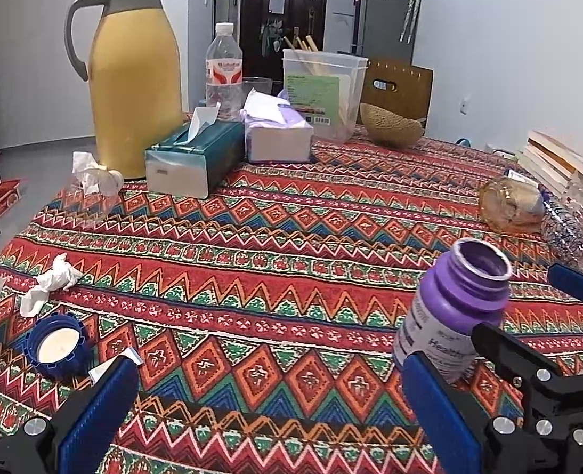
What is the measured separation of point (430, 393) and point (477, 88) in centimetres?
211.2

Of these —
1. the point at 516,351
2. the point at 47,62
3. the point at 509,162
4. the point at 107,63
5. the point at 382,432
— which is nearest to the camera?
the point at 516,351

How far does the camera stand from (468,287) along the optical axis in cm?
16.4

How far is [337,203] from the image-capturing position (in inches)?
16.12

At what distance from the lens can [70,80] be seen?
2.314m

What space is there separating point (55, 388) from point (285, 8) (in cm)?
495.2

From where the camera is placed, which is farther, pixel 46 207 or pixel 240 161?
pixel 240 161

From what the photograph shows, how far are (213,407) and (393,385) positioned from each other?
12.3 cm

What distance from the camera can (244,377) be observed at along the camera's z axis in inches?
7.97

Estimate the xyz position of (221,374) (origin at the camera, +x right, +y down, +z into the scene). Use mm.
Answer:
(-46, 91, 201)

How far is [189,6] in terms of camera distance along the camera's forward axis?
211.6 centimetres

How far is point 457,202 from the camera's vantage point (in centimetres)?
46.3

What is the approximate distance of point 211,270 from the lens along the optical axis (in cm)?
28.7

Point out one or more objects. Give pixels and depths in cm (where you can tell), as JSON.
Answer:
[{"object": "clear tub", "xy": [324, 93]}, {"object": "yellow jug", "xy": [135, 72], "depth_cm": 35.3}, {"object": "jar", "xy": [453, 311], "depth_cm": 17.0}, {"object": "blue lid", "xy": [56, 346], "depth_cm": 18.6}]

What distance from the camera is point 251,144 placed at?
47.2 cm

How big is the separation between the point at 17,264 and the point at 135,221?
0.149 metres

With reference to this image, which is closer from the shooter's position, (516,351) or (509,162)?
(516,351)

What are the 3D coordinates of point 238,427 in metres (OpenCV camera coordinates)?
(-0.031, 0.114, 0.171)
